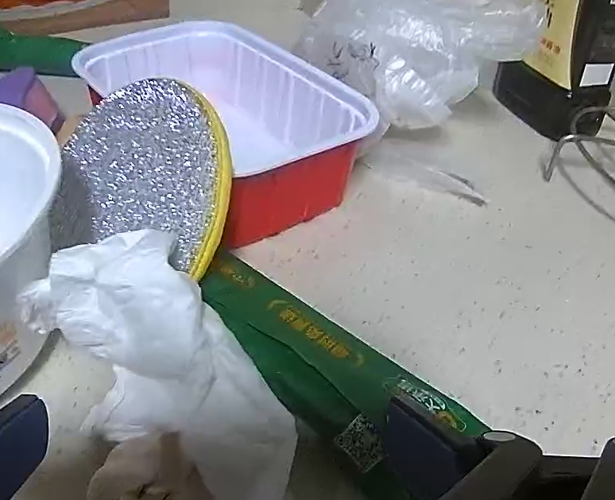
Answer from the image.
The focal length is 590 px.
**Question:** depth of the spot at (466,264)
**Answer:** I'd estimate 301 mm.

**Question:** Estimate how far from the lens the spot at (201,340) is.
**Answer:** Looks like 193 mm.

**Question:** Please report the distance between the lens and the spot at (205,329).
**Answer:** It's roughly 198 mm from the lens.

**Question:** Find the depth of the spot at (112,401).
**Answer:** 208 mm, roughly.

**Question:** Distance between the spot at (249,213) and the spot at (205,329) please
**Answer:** roughly 90 mm

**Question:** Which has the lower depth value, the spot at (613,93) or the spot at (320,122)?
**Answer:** It looks like the spot at (320,122) is nearer.

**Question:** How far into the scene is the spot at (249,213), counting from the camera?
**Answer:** Approximately 275 mm.

